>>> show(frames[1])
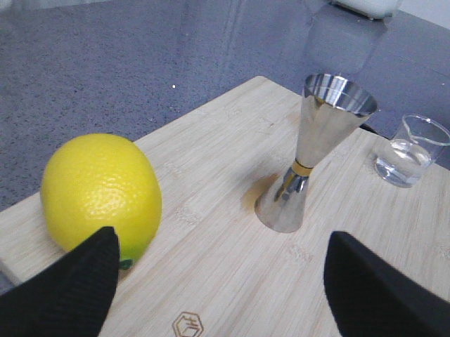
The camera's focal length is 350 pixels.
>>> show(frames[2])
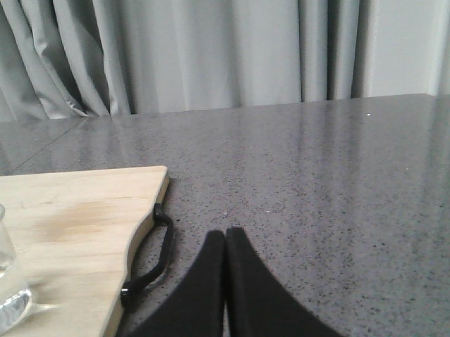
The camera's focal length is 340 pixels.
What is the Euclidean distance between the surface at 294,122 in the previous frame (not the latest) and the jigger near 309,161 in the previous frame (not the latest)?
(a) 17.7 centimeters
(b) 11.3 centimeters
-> (a)
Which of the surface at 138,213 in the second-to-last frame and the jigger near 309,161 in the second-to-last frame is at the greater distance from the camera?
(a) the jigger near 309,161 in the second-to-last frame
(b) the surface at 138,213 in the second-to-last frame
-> (a)
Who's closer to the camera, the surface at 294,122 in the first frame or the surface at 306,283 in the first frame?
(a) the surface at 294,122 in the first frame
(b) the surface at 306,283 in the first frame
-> (b)
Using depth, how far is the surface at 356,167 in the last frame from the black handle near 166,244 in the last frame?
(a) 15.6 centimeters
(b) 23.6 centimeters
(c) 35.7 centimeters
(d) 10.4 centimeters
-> (b)
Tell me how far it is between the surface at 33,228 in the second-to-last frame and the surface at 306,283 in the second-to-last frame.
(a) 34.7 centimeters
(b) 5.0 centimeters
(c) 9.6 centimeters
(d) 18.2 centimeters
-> (d)
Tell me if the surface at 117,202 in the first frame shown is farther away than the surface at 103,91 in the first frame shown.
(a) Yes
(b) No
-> (b)
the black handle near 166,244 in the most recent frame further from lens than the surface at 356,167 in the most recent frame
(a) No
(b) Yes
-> (a)
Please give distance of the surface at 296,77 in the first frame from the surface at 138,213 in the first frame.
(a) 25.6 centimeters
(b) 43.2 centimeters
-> (b)
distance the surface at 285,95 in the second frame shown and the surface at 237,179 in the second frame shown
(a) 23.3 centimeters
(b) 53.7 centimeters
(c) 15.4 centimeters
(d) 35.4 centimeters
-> (d)
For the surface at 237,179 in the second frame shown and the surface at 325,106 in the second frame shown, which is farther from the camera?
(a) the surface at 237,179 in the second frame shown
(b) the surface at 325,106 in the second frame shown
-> (b)
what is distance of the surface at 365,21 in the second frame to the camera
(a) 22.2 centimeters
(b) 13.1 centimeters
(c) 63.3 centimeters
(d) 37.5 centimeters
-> (c)
